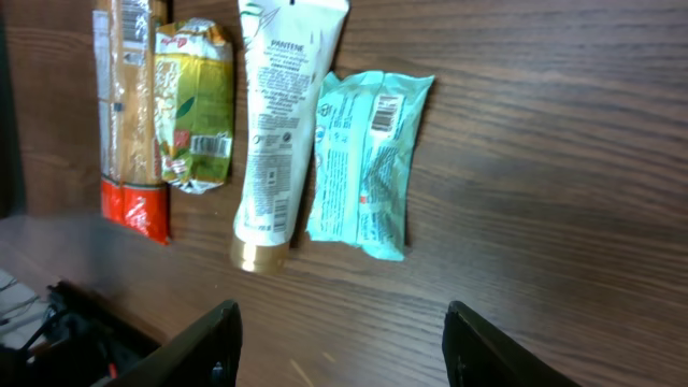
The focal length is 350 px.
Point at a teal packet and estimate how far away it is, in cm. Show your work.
Pixel: (371, 102)
Endpoints: (349, 245), (379, 71)
Size in the image = √((379 - 349)² + (245 - 71)²) = 177 px
Actual size ≈ 12.1 cm
Depth = focal length · actual size / size in the image = 350 · 12.1 / 177 = 23.9 cm
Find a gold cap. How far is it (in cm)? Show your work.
Pixel: (261, 259)
Endpoints: (231, 252), (285, 260)
Size in the image = √((285 - 231)² + (260 - 252)²) = 55 px
Actual size ≈ 4.3 cm
Depth = focal length · actual size / size in the image = 350 · 4.3 / 55 = 27.4 cm
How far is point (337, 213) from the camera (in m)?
0.246
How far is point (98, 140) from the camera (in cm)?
42.3
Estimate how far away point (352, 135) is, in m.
0.229
